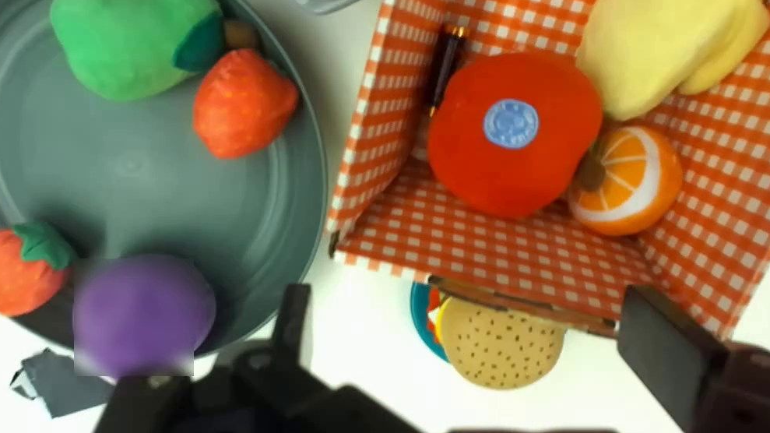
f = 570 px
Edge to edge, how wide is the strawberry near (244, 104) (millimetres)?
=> 46 millimetres.
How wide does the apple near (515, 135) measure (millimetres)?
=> 69 millimetres.
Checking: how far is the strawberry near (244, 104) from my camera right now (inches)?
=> 11.1 inches.
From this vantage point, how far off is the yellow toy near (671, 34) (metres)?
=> 0.250 metres.
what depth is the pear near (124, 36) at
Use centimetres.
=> 27.0 centimetres.
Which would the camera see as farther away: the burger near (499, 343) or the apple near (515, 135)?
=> The burger.
